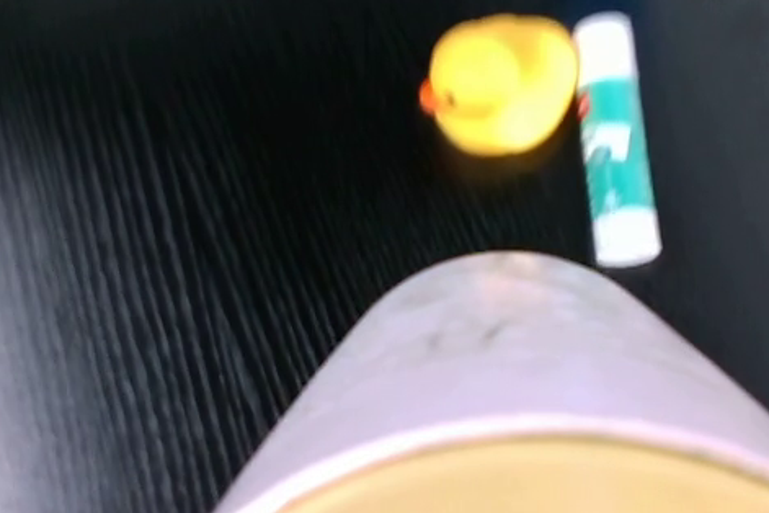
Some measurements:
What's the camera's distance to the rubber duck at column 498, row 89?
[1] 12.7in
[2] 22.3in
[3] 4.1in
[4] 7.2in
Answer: 1
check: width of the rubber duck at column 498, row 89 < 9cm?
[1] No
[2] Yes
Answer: 2
